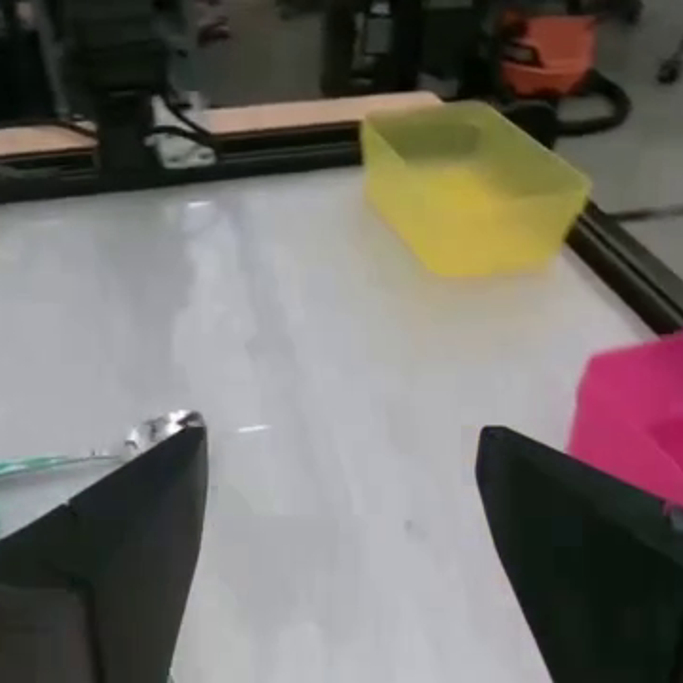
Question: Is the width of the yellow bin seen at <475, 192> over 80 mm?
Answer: Yes

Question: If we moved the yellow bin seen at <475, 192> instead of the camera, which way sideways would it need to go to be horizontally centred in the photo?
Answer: Left

